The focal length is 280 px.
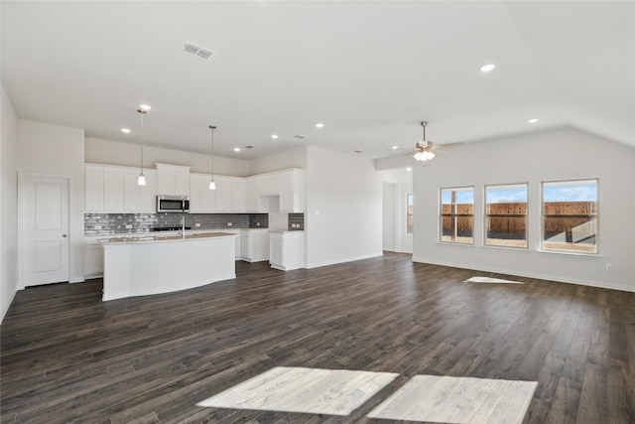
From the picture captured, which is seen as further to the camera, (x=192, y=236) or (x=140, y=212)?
(x=140, y=212)

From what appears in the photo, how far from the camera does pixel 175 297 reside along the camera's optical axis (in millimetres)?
4809

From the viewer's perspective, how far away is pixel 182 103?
448cm

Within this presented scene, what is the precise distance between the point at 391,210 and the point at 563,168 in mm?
5290

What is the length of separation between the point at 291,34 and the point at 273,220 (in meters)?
6.11

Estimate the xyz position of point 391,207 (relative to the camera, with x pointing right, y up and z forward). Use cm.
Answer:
(274, 18, 1052)

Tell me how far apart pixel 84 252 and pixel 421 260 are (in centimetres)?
811

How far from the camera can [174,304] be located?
4.44 meters

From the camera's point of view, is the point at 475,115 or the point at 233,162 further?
the point at 233,162

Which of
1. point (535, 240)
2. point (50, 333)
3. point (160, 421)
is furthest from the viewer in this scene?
point (535, 240)

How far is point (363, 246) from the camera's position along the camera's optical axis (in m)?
8.68

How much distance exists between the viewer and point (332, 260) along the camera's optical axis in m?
7.76

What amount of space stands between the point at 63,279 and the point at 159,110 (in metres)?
4.05

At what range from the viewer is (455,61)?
320cm

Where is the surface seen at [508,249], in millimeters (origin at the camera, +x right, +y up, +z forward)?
(4412, -871, 6555)

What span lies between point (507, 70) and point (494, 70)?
153mm

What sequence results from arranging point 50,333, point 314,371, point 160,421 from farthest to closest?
point 50,333 → point 314,371 → point 160,421

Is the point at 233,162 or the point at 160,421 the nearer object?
the point at 160,421

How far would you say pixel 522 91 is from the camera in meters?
4.01

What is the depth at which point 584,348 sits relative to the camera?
3021mm

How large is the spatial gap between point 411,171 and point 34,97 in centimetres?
896

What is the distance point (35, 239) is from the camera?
541 cm

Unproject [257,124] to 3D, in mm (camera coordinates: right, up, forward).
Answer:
(-1170, 1702, 5531)
